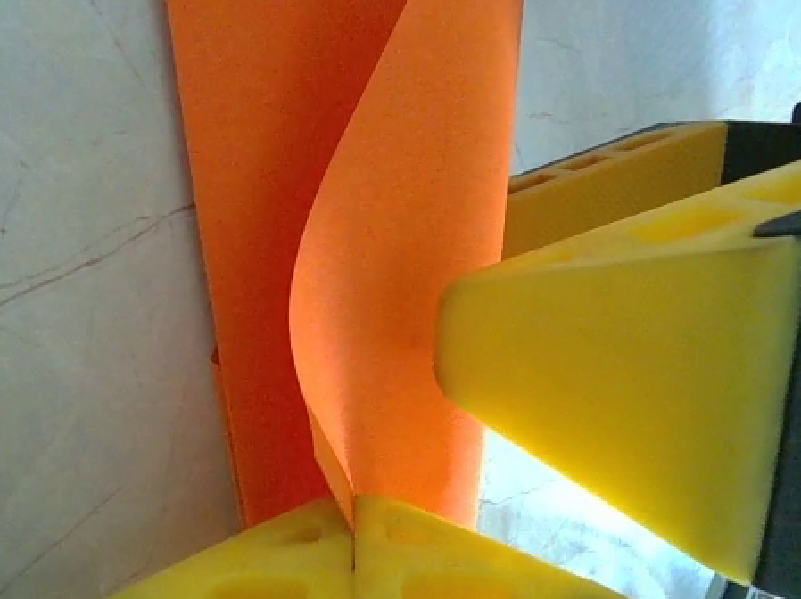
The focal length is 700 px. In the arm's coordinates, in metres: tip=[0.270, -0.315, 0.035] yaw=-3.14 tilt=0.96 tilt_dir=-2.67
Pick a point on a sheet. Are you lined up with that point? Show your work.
Sheet: pixel (395, 198)
Spot straight below the gripper: (291, 515)
Error right in the picture ≈ 0.010 m
Error up in the picture ≈ 0.045 m
Picture right, in the arm's axes = (cos(yaw), sin(yaw)) = (cos(-3.14), sin(-3.14)) = (-1.000, -0.002)
Picture up, in the arm's axes = (-sin(yaw), cos(yaw)) = (0.002, -1.000)
Move = error right · picture right + error up · picture up = 0.010 · (-1.000, -0.002) + 0.045 · (0.002, -1.000) = (-0.010, -0.045) m
Goal = tip + move = (0.270, -0.315) + (-0.010, -0.045) = (0.260, -0.360) m
Distance to move = √((-0.010)² + (-0.045)²) = 0.046 m
Lined up (within 0.02 m)? 0.046 ≥ 0.02, so no
